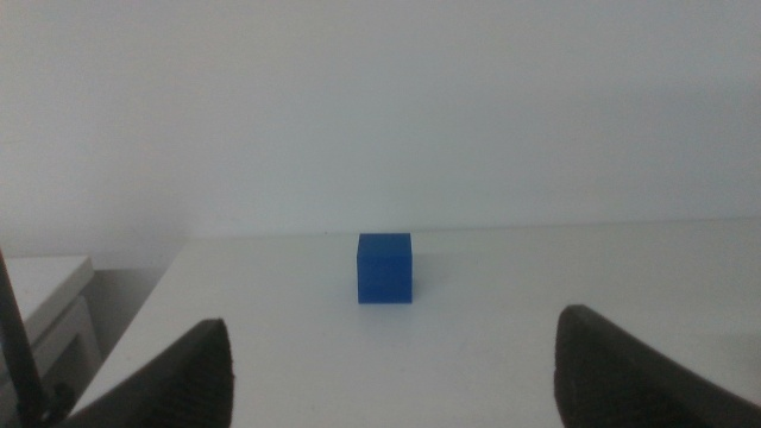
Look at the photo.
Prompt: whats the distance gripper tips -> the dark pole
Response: About 40.5 centimeters

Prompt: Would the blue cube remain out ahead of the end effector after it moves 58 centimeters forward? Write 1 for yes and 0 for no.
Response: 0

